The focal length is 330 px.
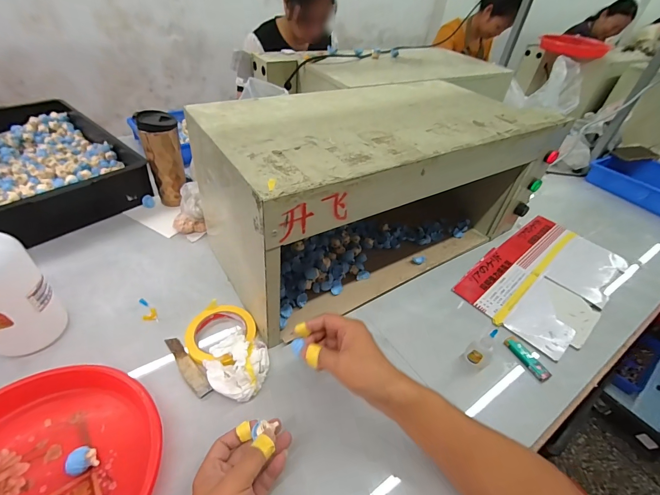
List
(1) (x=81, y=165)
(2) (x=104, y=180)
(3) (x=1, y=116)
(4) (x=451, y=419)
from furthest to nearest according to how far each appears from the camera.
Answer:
(3) (x=1, y=116)
(1) (x=81, y=165)
(2) (x=104, y=180)
(4) (x=451, y=419)

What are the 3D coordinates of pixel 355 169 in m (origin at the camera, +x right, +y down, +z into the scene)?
(0.031, -0.097, 0.411)

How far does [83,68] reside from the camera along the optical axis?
165.4 cm

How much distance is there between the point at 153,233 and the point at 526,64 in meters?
1.455

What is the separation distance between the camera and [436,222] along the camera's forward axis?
786 mm

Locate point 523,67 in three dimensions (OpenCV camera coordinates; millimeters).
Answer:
(762, -707, 1300)

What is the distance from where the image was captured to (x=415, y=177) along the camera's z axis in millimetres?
464

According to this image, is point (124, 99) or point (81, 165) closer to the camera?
point (81, 165)

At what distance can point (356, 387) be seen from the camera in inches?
15.50

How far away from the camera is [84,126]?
2.842 feet

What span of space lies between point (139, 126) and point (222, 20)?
5.072ft

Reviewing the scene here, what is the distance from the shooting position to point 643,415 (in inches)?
49.42

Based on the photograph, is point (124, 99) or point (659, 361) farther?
point (124, 99)

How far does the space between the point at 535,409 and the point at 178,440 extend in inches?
19.83

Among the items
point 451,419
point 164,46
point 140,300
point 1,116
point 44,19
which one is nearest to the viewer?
point 451,419

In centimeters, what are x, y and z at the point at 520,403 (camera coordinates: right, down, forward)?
(28.9, 23.7, 50.2)

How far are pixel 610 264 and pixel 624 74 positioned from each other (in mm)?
862

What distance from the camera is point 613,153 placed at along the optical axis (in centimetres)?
104.5

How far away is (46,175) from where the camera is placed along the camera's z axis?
0.675 metres

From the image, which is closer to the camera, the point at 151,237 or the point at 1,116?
the point at 151,237

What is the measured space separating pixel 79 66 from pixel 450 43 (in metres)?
1.866

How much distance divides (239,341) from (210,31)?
6.404ft

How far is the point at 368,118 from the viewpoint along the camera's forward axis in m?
0.544
